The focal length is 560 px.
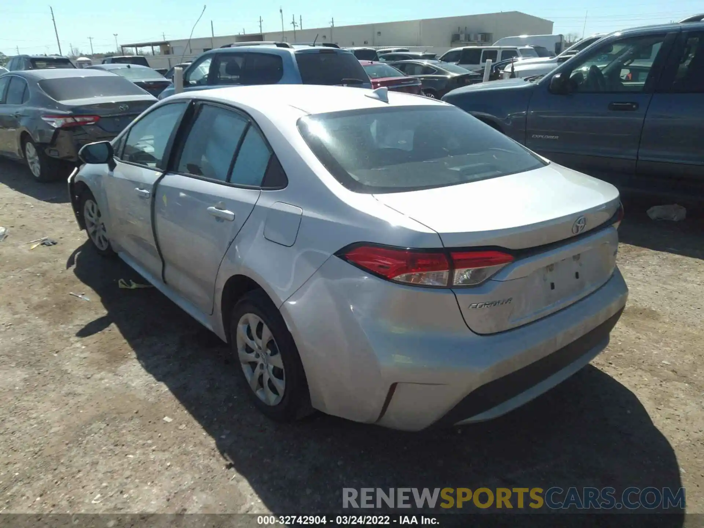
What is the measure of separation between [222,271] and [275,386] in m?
0.66

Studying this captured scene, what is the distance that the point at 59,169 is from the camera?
8.07 m

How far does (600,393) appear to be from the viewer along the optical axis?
308 cm

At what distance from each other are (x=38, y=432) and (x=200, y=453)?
90cm

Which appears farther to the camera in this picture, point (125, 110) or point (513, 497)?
point (125, 110)

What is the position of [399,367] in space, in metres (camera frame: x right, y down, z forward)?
(0.18, 0.40, 2.15)

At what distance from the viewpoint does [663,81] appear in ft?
17.9

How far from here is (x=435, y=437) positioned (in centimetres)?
279

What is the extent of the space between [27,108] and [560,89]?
23.3 ft

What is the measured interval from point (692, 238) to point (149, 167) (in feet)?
16.2

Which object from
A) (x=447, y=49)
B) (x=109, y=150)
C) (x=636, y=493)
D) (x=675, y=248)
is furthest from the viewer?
(x=447, y=49)

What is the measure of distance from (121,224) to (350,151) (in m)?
2.36

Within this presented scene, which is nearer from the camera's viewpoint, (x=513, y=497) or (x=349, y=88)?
(x=513, y=497)

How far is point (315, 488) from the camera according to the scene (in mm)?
2473

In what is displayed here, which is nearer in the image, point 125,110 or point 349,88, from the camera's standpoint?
point 349,88

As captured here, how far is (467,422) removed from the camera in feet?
7.57

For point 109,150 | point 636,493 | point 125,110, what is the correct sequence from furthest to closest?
point 125,110, point 109,150, point 636,493

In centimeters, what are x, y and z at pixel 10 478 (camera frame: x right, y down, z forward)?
(-156, 98, 257)

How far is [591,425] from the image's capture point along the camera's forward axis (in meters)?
2.84

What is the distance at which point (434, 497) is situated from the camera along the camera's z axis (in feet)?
7.98

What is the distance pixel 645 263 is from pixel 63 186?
751 centimetres

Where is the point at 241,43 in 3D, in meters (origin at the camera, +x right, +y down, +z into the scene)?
(-2.09, -4.16, 10.64)

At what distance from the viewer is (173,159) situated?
355 cm
